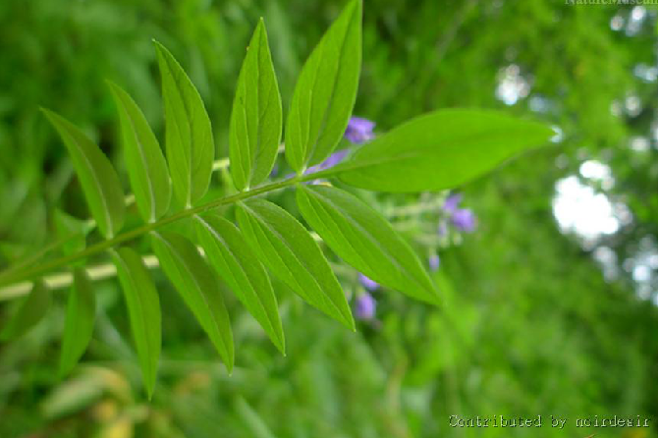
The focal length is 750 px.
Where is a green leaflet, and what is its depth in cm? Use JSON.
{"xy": [441, 151], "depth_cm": 9.9}
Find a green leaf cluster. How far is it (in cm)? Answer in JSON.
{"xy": [255, 215], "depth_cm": 11.6}
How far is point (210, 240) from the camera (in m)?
0.12
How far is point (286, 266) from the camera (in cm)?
11.4
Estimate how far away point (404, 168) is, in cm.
10.3
